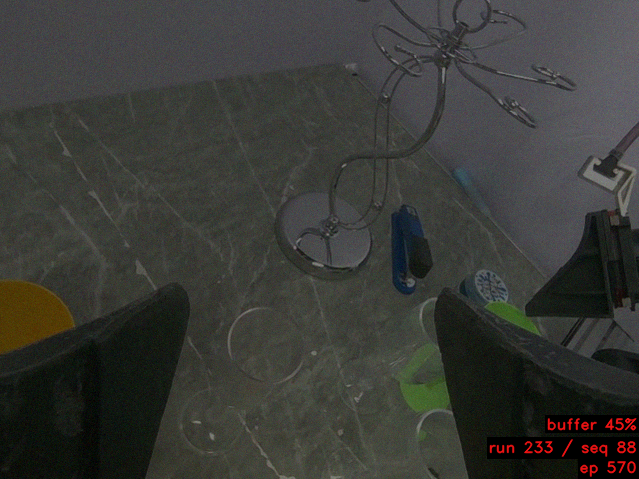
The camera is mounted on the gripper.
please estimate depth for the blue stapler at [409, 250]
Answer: 628 millimeters
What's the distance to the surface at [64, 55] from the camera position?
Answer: 556 millimeters
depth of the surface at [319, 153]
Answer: 745 millimeters
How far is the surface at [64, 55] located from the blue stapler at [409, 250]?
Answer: 530 millimeters
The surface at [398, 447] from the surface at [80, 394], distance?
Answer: 482 millimeters
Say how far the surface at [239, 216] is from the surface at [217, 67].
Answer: 299 millimeters
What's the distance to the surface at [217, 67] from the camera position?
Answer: 735 millimeters
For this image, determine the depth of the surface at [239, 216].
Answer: 602 millimeters
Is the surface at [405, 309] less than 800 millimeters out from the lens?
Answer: yes
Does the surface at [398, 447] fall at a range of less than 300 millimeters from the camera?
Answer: no
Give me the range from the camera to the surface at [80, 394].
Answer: 85 millimeters
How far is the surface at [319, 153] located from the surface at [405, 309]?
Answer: 307 millimeters
